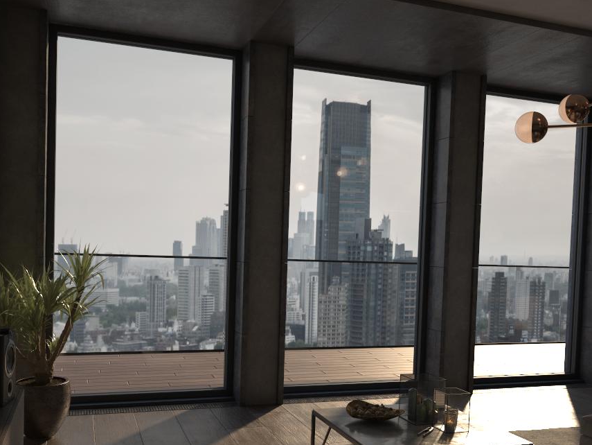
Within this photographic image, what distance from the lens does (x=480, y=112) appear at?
5.84 meters

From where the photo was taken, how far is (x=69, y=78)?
4.93 meters

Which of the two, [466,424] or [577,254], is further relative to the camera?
[577,254]

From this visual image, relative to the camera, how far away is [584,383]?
6384 millimetres

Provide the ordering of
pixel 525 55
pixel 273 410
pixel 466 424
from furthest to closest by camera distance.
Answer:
pixel 525 55
pixel 273 410
pixel 466 424

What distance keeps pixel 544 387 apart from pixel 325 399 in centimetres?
240

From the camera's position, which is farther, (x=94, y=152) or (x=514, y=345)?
(x=514, y=345)

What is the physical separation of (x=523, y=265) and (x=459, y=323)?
1119 millimetres

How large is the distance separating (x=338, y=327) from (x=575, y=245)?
2851mm

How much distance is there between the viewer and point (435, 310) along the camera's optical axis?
575cm

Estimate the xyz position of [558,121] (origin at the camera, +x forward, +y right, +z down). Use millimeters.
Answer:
(6514, 2743, -1046)

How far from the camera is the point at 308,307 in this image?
5527 mm

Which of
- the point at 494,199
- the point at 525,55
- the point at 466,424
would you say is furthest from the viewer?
the point at 494,199

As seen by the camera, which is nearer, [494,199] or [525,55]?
[525,55]

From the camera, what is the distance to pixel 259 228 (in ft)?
16.8

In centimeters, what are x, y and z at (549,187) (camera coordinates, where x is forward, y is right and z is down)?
(646, 265, -36)

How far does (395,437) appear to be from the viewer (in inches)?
127

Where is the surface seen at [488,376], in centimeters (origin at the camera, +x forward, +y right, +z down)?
(614, 197, 157)

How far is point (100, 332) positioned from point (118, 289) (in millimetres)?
377

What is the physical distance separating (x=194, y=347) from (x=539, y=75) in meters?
4.00

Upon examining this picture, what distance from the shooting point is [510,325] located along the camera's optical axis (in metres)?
6.26

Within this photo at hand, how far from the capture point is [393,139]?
5866 mm

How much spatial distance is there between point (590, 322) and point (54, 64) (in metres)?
5.69
